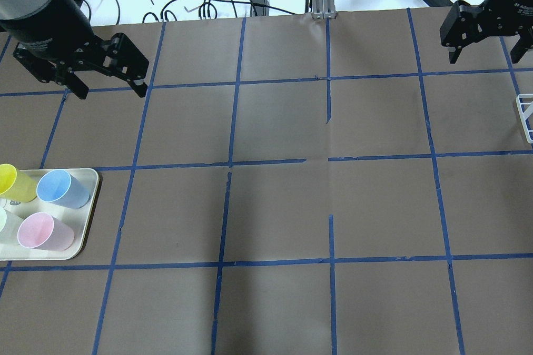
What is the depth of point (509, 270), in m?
0.760
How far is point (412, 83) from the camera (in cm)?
95.8
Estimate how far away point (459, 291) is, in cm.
74.6
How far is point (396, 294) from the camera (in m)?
0.749
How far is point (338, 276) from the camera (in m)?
0.770
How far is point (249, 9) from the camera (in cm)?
119.3
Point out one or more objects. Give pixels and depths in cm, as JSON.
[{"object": "pale green cup", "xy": [0, 225], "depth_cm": 79.0}, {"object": "pink cup", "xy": [41, 230], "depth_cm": 81.0}]
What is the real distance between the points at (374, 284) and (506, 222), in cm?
31.9
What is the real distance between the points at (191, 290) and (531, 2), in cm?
76.5
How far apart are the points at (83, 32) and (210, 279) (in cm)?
53.4
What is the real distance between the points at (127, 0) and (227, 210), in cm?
91.5
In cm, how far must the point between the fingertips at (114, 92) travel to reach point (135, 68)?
9.6
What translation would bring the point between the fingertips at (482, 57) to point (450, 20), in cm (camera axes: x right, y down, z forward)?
-7.3, -2.8, -7.0
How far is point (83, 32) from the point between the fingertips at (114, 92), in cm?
12.7
